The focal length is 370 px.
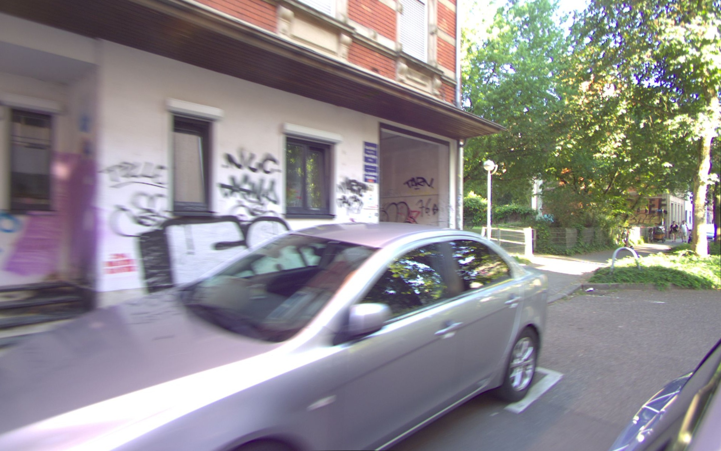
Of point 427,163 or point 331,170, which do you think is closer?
point 331,170

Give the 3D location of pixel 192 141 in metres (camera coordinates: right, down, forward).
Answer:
(-2.47, -1.17, 5.66)

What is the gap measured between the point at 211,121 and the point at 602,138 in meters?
13.3

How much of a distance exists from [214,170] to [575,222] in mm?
19036

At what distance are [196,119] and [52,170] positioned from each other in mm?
2024

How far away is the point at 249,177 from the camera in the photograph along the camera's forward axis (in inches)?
222

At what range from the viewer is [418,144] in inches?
397

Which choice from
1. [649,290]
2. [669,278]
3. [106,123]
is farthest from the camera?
[669,278]

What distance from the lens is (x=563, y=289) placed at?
8.31 metres

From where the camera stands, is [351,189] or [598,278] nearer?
[351,189]

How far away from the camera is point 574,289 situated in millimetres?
8357

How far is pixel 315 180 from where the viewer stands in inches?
282

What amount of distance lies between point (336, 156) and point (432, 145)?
12.6 ft

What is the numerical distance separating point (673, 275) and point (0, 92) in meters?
13.1

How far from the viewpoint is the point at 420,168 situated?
10.0m

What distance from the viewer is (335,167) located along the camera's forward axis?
680 cm

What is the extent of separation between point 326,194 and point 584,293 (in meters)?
5.97

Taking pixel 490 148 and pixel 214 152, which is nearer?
pixel 214 152

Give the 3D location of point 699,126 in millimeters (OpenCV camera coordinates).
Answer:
(9261, -2456, 10052)

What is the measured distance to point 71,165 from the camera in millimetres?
5013

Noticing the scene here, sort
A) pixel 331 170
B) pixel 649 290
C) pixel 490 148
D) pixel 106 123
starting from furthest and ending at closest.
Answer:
pixel 490 148 > pixel 649 290 > pixel 331 170 > pixel 106 123

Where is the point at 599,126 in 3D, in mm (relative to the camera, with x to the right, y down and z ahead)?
(8294, -3083, 12660)

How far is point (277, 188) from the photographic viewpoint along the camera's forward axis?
19.7 ft
